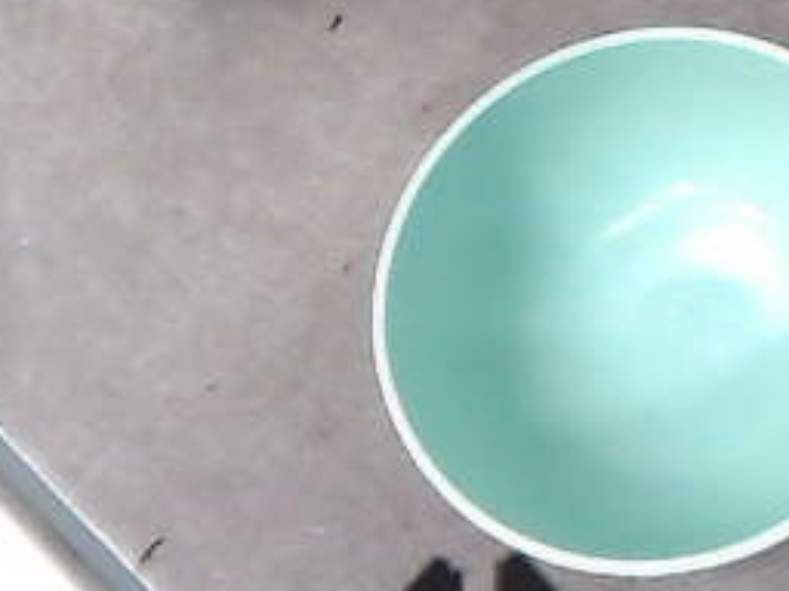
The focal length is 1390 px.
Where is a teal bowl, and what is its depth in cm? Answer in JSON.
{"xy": [654, 297], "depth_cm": 34.1}
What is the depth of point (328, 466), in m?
0.361
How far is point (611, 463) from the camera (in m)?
0.324
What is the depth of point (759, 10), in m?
0.361
